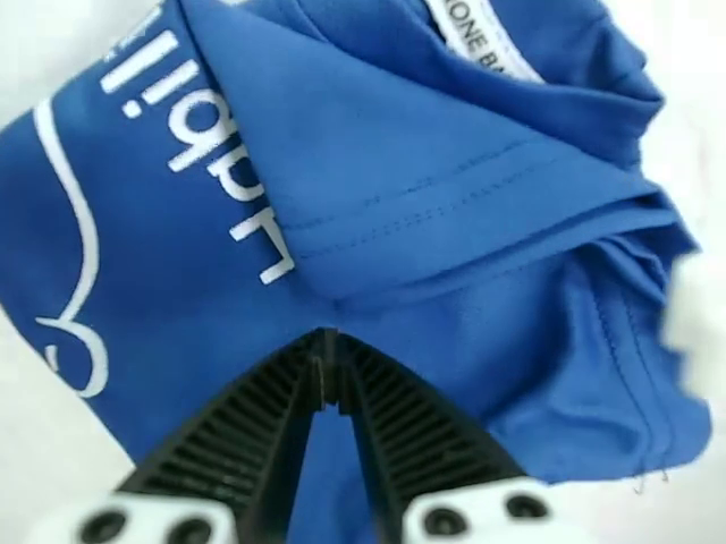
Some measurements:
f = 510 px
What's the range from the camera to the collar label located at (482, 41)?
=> Around 11.2cm.
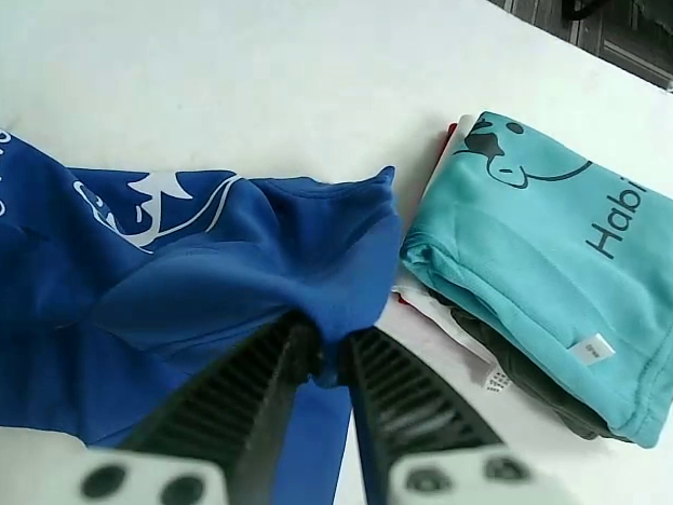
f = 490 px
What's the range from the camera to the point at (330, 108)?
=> Around 33.7cm.
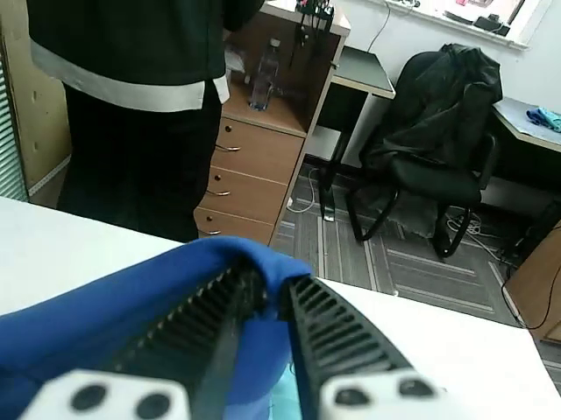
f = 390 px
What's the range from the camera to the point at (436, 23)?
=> Around 196.4cm.
